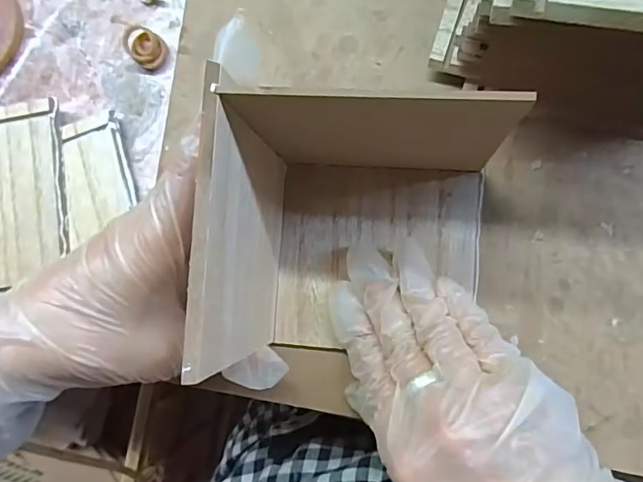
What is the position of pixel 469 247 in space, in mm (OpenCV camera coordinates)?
(77, 3, 251)

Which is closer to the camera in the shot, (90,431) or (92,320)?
(92,320)

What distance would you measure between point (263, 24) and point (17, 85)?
0.528 ft

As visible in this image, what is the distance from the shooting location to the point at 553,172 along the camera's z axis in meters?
0.249

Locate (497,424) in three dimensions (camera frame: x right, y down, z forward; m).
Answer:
(0.067, 0.070, 0.184)

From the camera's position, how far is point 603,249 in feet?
0.788

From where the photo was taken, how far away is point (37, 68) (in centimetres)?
30.6

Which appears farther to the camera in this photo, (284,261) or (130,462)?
(130,462)

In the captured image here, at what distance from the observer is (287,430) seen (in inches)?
13.47

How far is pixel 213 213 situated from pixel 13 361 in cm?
10.3

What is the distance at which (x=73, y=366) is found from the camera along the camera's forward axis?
0.195m

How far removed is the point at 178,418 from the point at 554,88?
69.3 centimetres

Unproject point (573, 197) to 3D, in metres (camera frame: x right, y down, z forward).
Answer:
(0.128, -0.022, 0.245)

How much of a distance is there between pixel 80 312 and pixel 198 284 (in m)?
0.065

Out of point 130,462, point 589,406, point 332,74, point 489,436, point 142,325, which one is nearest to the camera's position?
point 489,436

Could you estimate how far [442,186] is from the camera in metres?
0.255

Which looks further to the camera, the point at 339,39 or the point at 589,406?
the point at 339,39

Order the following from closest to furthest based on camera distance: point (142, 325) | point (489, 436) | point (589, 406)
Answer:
point (489, 436), point (142, 325), point (589, 406)

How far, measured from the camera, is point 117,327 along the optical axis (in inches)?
7.82

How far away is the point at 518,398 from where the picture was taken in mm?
190

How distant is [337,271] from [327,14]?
0.479ft

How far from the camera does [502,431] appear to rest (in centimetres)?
18.3

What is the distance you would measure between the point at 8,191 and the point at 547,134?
30.9 cm
